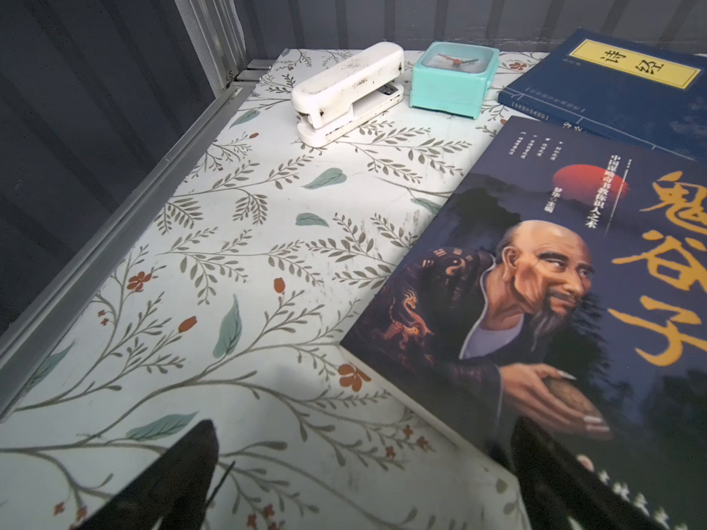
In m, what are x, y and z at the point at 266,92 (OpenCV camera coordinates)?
(-0.087, -0.161, 0.300)

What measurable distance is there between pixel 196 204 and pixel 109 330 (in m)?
0.091

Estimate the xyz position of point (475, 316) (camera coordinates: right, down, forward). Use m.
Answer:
(0.056, 0.022, 0.134)

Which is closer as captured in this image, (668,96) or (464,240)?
(464,240)

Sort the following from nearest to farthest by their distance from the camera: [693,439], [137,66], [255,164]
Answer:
[693,439], [255,164], [137,66]

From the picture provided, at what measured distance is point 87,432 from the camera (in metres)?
0.135

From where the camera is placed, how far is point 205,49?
375 mm

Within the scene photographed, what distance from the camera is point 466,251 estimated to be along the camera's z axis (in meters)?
0.155

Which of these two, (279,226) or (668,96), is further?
(668,96)

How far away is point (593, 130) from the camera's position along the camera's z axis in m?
0.211

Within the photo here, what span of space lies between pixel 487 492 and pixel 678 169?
0.673 ft

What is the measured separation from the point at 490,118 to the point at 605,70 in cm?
11.0

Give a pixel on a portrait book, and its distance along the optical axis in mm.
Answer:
(581,275), 139 mm

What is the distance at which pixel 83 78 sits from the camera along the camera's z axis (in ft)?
0.846

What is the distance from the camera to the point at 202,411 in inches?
5.32

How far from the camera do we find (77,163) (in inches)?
10.20

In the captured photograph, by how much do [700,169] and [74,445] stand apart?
35.2 cm

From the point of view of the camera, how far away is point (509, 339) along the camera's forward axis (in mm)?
126
